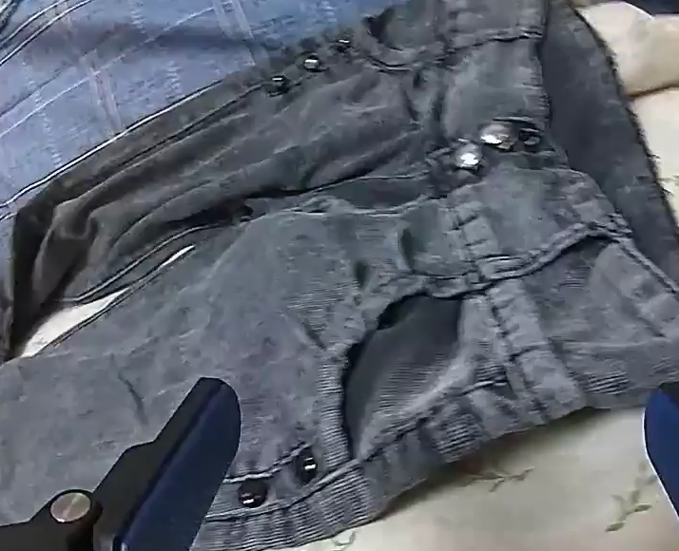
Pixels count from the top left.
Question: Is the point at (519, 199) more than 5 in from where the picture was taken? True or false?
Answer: true

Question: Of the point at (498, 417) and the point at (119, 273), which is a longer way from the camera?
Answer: point at (119, 273)

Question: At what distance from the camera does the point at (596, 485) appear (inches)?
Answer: 6.7

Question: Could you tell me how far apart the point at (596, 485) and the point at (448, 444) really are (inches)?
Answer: 2.0

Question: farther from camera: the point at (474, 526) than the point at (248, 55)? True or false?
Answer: false

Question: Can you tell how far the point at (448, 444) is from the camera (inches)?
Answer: 7.5

